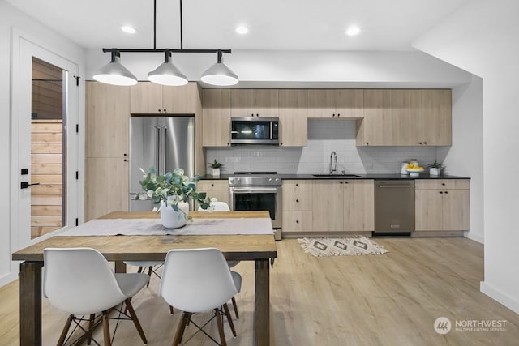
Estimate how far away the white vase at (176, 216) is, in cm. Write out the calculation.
Endpoints: (159, 214), (188, 214)
Real size ≈ 20.5 cm
Apparent size = 188 - 159 = 29 px
Focal length ≈ 290 px
Distance = focal length · real size / apparent size = 290 · 20.5 / 29 = 205.0 cm
